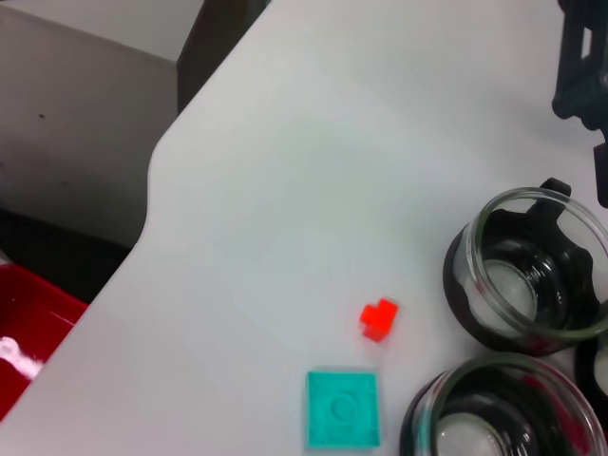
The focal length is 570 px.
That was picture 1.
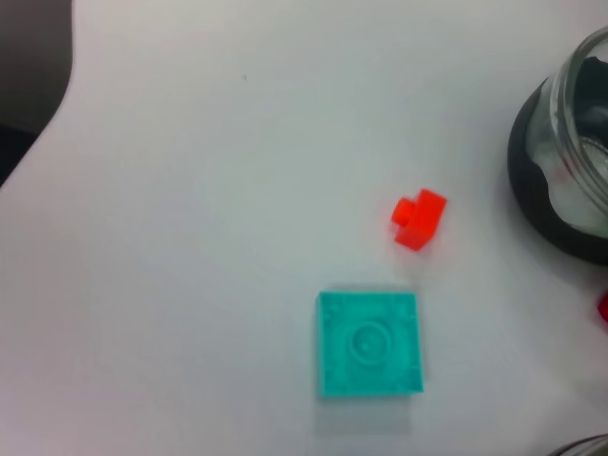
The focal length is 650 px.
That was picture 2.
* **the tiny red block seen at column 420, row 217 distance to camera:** 0.22 m
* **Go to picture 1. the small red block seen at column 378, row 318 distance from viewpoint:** 0.27 m
